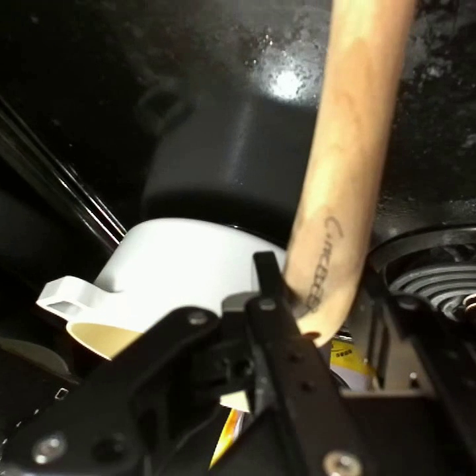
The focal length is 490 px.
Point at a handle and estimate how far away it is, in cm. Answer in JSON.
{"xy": [370, 22], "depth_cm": 12.9}
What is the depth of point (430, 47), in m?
0.215
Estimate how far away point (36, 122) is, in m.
0.379
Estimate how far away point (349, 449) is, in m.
0.071
